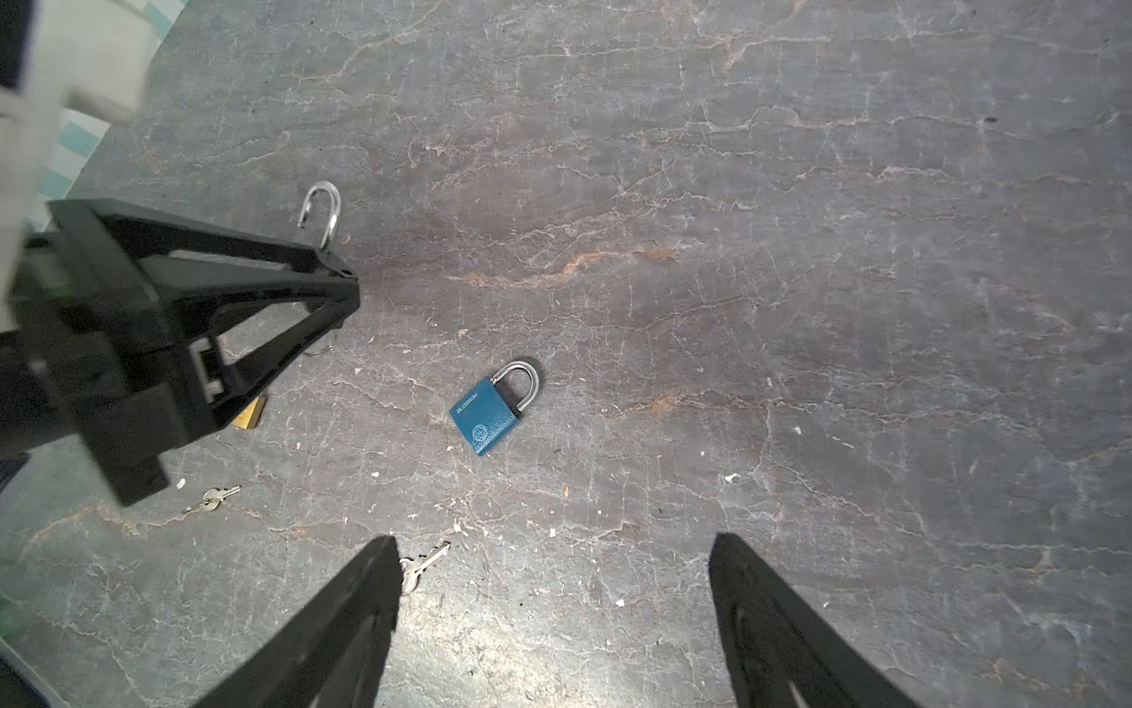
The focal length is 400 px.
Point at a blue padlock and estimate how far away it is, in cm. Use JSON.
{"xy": [481, 414], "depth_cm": 26.4}
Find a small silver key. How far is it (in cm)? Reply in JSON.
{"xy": [218, 492], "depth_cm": 30.6}
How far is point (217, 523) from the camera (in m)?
0.299
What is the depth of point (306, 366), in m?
0.319
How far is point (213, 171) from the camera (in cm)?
40.3
